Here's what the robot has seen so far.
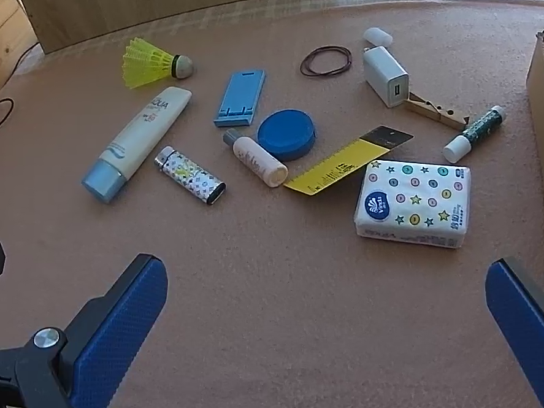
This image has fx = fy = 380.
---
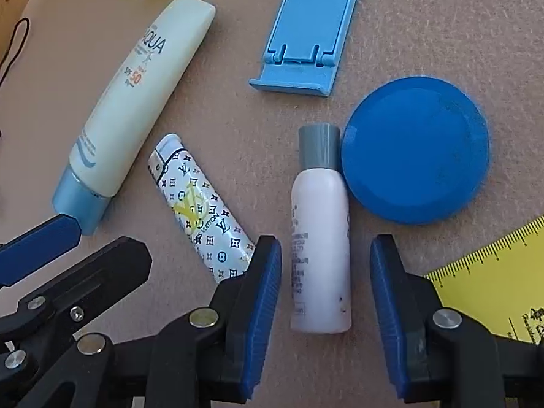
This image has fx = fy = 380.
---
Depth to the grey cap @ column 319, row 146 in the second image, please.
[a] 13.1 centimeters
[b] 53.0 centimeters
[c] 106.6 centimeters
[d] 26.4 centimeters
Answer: [a] 13.1 centimeters
